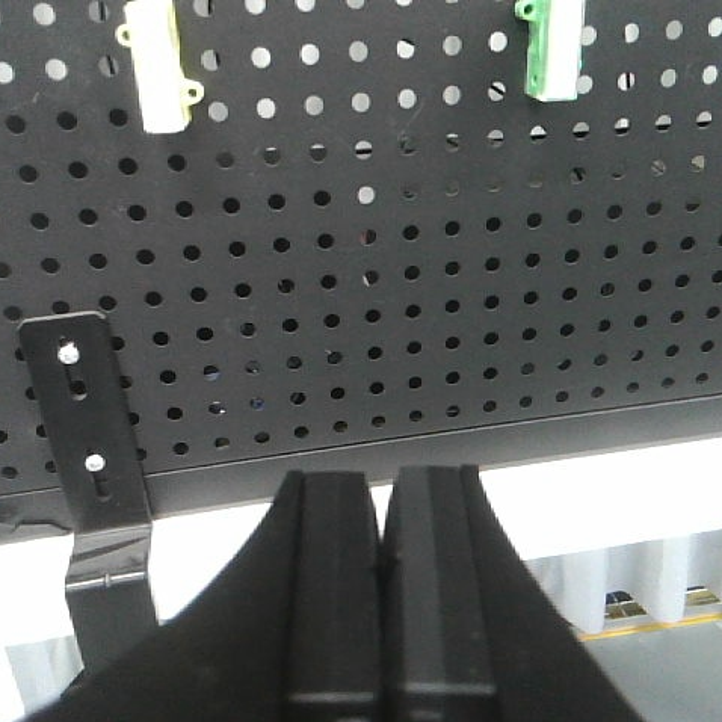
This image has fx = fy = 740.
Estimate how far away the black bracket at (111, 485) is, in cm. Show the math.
Physical span: about 3.0 cm
Edge pixels: (65, 494), (143, 480)
Apparent span = sqrt((143 - 65)^2 + (494 - 480)^2) = 79 px
Depth = focal length * physical span / apparent span = 740 * 3.0 / 79 = 28.1 cm
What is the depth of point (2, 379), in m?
0.266
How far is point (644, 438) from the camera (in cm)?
32.9
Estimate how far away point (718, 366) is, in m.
0.319
